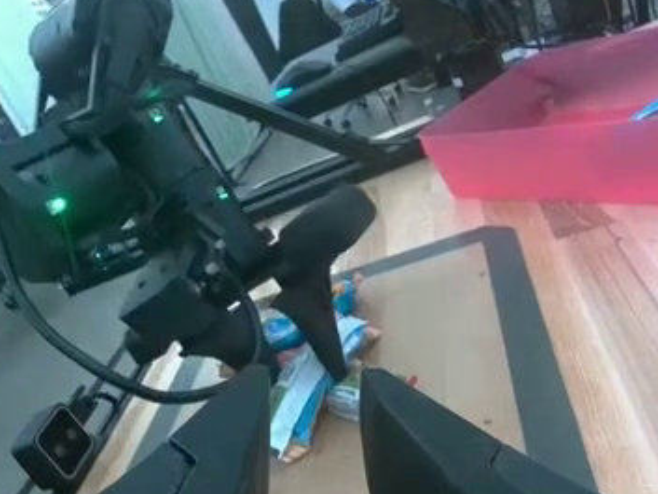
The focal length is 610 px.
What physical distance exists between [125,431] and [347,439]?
214 mm

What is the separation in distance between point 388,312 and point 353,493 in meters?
0.17

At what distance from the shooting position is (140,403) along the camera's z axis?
0.51 metres

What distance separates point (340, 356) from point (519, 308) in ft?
0.40

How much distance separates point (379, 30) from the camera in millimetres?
1341

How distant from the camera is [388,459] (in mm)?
87

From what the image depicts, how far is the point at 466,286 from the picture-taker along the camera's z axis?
459mm

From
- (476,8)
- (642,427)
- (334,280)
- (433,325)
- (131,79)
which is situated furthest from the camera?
(476,8)

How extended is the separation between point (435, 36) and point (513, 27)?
0.288 feet

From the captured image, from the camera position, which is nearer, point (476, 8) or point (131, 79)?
point (131, 79)

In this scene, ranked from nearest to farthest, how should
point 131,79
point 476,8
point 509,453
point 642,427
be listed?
point 509,453 → point 642,427 → point 131,79 → point 476,8

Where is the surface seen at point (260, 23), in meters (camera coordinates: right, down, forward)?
(-0.414, -1.303, 3.598)

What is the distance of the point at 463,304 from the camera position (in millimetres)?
439

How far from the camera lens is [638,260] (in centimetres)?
40.4

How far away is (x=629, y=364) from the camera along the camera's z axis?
32.8 cm

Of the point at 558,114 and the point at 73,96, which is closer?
the point at 73,96

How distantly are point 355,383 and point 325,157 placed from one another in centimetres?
49.4

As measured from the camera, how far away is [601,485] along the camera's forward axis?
270 millimetres

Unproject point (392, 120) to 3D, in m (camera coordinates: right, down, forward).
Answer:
(0.089, -0.184, 0.916)

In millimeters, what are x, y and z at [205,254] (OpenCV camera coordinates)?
(-68, 4, 329)

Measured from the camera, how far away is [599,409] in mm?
309

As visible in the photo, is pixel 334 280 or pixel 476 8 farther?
pixel 476 8

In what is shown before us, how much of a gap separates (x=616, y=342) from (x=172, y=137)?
27.4 cm
